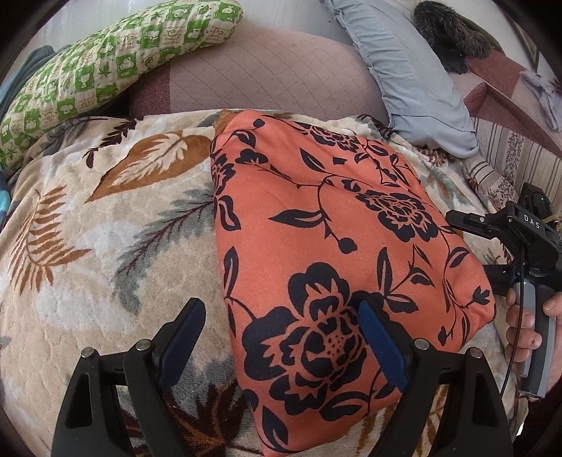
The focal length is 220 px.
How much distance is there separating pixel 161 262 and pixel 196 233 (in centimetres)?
3.9

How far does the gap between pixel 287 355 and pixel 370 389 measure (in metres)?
0.049

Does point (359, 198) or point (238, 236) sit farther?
point (359, 198)

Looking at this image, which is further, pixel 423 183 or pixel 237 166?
pixel 423 183

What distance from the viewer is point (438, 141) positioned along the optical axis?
0.996 ft

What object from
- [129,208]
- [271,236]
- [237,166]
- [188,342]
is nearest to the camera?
[188,342]

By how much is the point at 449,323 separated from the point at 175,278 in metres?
0.197

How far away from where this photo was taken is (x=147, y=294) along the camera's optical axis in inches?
5.15

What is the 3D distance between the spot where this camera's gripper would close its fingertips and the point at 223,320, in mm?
41

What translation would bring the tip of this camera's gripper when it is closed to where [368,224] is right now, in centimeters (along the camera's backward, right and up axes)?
(-0.2, 5.8, 4.6)

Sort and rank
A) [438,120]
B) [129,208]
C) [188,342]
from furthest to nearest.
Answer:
[438,120] → [129,208] → [188,342]

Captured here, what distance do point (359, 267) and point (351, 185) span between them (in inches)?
3.78

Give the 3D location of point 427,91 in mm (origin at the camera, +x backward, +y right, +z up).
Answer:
(-269, 288, 294)

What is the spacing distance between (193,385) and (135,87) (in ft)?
1.486

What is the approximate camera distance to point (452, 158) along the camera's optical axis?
0.408 meters

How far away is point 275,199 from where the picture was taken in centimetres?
12.8

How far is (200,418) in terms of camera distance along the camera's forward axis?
0.090m

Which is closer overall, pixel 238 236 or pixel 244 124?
pixel 238 236

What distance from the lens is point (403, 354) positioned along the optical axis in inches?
2.50

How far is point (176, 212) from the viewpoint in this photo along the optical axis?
0.180 metres

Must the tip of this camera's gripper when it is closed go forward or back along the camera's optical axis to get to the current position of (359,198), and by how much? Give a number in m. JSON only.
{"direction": "forward", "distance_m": 0.021}

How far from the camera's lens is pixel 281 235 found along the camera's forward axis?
0.373ft

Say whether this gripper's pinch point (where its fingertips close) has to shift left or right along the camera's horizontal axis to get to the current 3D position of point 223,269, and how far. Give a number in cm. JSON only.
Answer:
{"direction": "left", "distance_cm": 3.3}

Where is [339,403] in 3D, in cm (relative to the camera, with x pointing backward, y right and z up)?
(-7.8, 2.8, -7.6)

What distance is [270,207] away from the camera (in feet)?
0.405

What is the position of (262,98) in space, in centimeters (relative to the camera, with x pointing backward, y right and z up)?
(-33.7, -3.4, 26.7)

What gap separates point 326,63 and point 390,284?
1.448ft
